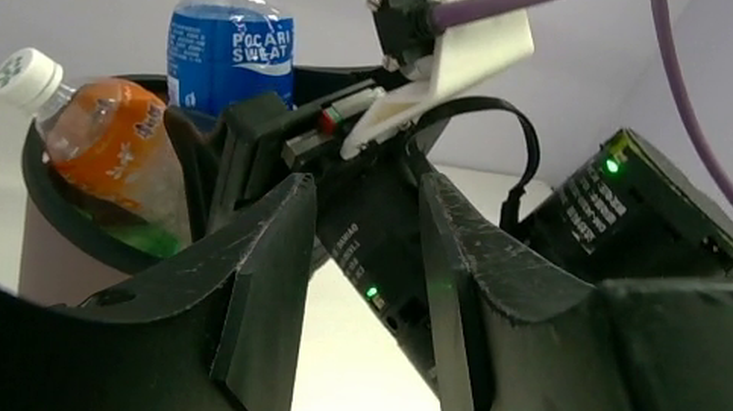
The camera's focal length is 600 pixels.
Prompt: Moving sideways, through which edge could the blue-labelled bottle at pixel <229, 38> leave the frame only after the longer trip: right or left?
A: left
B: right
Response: B

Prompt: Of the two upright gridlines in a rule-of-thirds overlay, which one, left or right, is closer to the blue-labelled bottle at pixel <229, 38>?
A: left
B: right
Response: A

